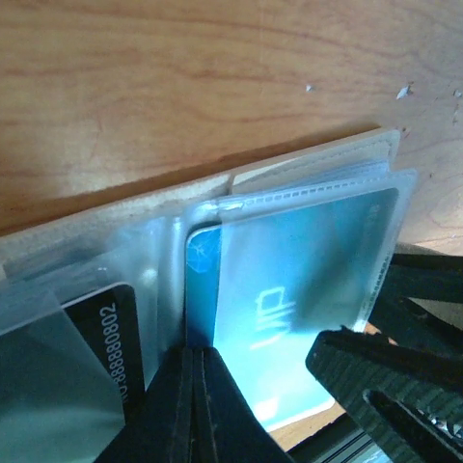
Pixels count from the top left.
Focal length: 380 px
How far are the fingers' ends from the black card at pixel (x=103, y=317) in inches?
1.7

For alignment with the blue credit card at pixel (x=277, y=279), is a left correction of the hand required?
No.

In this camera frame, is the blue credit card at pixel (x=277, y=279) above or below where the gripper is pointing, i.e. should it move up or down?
up

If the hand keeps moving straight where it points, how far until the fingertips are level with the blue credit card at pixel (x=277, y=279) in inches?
0.3

